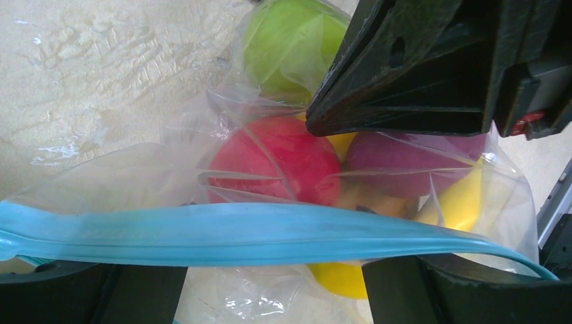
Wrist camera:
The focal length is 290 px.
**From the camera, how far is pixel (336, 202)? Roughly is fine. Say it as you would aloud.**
One hundred fifty-seven millimetres.

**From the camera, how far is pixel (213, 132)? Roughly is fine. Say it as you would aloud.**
Two hundred twelve millimetres.

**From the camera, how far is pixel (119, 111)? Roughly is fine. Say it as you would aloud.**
One hundred ninety-five millimetres.

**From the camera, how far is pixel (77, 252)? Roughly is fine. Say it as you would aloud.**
Eighty millimetres.

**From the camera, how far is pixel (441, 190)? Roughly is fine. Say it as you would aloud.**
One hundred seventy-two millimetres.

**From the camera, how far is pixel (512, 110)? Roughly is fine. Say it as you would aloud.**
Ninety-two millimetres.

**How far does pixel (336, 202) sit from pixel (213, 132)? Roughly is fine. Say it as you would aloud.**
One hundred seven millimetres.

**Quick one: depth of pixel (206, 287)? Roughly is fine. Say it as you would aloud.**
Two hundred five millimetres.

